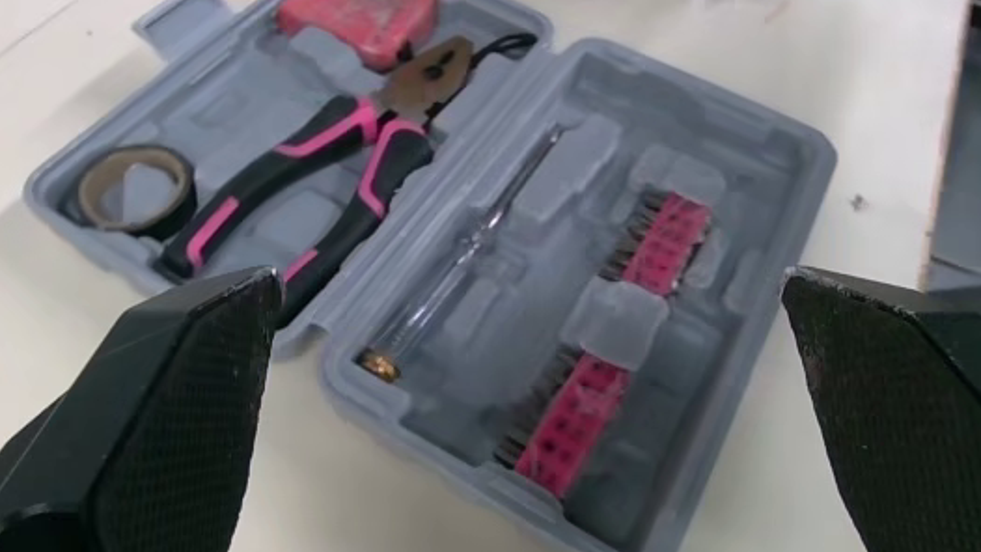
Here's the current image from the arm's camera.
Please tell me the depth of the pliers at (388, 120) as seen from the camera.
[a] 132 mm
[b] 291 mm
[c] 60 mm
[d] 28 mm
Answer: [b]
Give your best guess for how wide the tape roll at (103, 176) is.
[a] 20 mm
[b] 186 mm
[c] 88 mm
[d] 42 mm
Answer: [d]
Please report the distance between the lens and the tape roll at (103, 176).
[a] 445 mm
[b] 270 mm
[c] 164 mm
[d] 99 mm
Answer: [b]
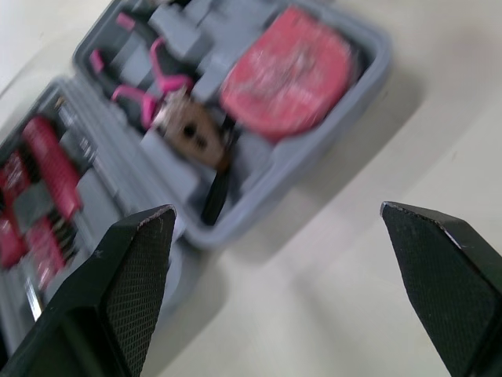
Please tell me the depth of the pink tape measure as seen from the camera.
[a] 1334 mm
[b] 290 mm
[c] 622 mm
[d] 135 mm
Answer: [d]
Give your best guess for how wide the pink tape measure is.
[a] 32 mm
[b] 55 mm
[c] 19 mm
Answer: [b]
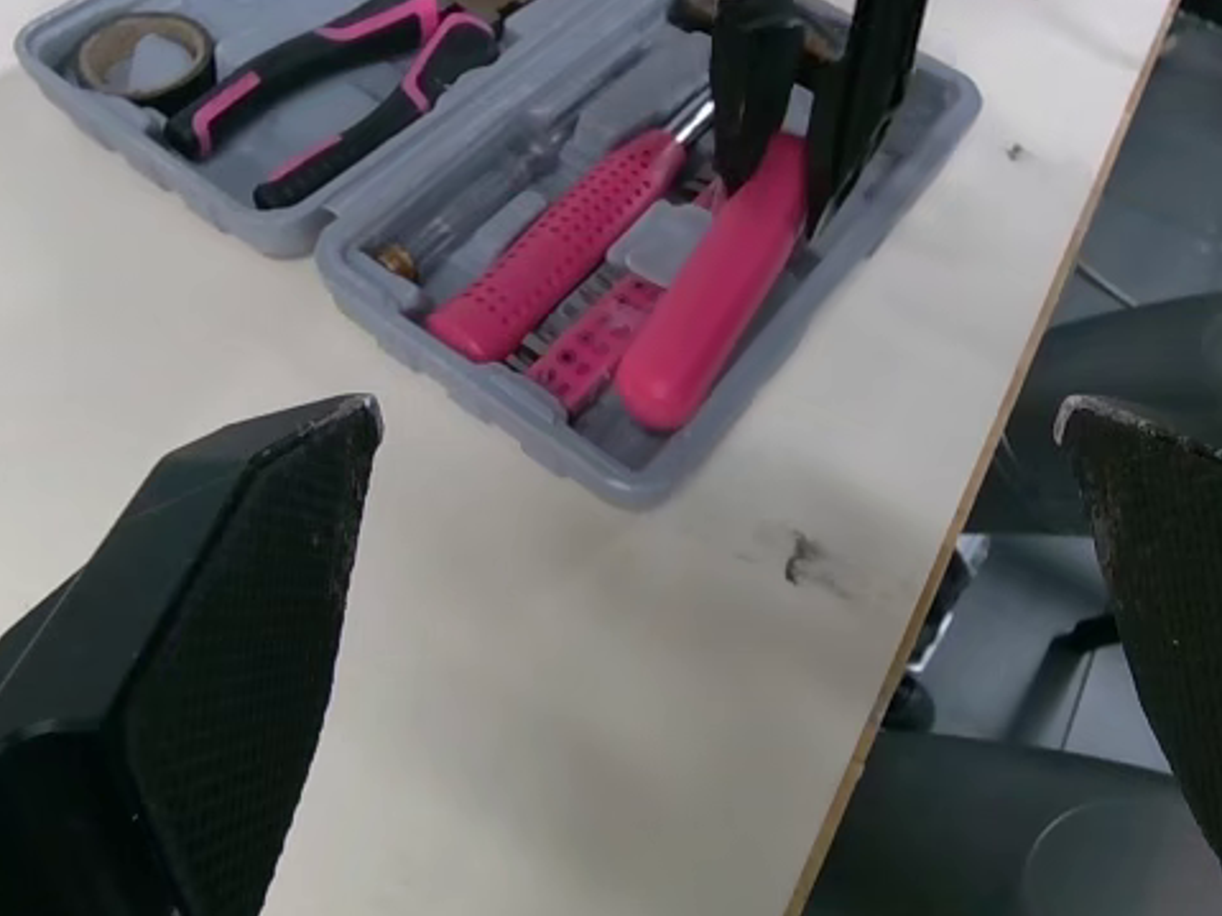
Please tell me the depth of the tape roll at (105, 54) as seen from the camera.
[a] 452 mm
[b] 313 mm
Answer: [b]
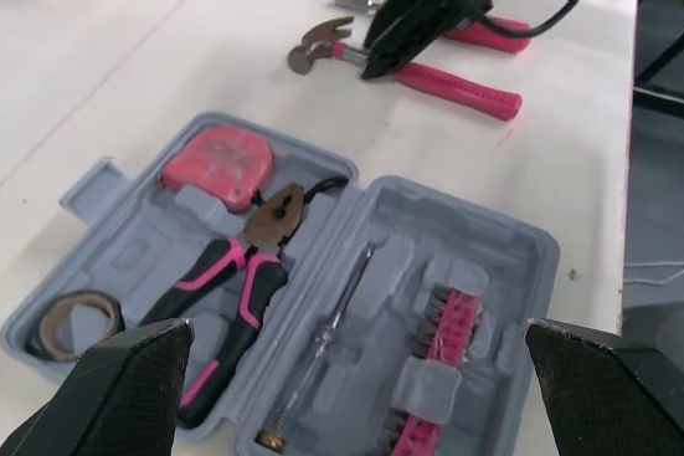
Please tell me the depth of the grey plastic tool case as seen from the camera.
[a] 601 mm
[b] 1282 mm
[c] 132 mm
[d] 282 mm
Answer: [d]
